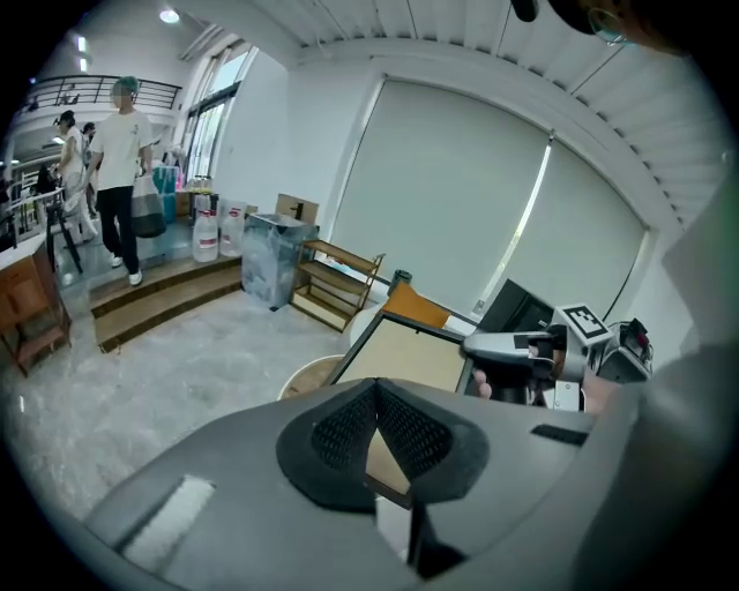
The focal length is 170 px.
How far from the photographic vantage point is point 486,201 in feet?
4.180

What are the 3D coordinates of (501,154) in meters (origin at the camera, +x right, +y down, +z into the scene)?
(1.146, -1.239, 1.076)

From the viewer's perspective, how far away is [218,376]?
0.808 m

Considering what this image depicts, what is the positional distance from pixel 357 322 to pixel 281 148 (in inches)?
80.45

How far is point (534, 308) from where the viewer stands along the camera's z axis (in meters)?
0.758

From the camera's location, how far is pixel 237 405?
732 mm

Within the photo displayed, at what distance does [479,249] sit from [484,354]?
160.1 centimetres

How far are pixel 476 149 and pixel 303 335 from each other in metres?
2.229

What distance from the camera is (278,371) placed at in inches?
40.62

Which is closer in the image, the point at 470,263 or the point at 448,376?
the point at 448,376

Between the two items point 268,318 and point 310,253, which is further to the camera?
point 310,253

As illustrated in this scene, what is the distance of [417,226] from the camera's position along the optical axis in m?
1.547

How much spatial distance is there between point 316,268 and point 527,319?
1.637 metres

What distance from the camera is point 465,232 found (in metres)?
1.425

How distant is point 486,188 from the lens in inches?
48.68

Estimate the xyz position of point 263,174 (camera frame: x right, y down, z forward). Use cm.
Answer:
(-127.7, -140.9, 162.9)

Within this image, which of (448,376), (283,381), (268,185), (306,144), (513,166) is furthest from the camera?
(268,185)

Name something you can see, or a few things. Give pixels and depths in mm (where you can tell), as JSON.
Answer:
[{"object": "person", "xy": [117, 173]}, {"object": "backing", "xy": [404, 353], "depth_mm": 208}]
